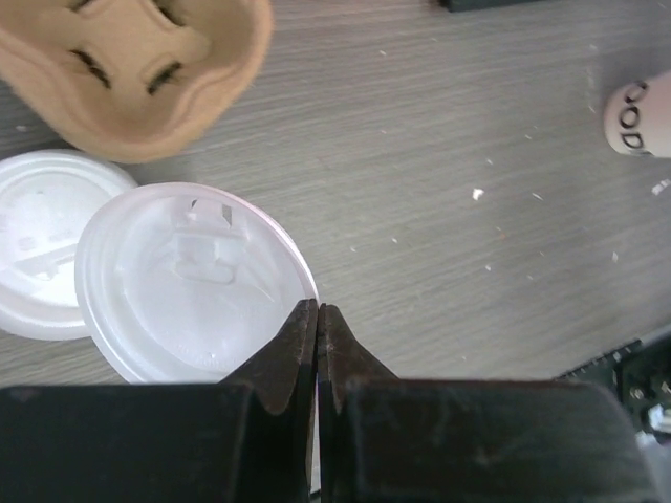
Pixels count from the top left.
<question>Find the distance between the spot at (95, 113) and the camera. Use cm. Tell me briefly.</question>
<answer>Somewhere near 18.4cm.</answer>
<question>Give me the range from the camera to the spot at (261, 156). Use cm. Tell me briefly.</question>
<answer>Around 28.8cm.</answer>
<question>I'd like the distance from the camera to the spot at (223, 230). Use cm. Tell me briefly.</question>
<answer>Approximately 15.1cm.</answer>
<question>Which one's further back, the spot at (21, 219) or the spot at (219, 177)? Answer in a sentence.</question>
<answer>My answer is the spot at (219, 177).</answer>
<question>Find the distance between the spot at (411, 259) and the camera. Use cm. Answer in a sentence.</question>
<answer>Its depth is about 34.7cm.</answer>
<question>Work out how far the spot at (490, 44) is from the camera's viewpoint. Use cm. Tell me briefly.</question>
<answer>Roughly 34.8cm from the viewpoint.</answer>
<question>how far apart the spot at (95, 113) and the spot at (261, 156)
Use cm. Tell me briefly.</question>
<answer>11.6cm</answer>
